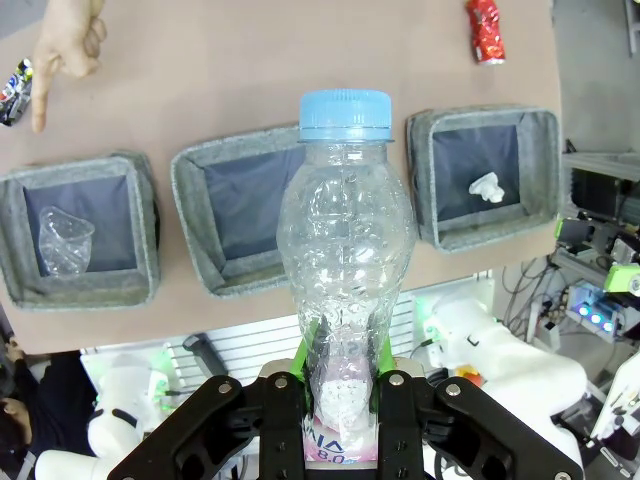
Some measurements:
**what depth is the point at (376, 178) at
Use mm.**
About 99 mm.

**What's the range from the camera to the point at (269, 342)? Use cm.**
About 81.3 cm.

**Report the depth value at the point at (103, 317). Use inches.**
About 22.1 in.

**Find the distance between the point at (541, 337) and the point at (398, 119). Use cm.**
About 222.4 cm.

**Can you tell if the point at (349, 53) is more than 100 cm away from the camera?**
No.

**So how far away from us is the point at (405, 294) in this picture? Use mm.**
About 850 mm.

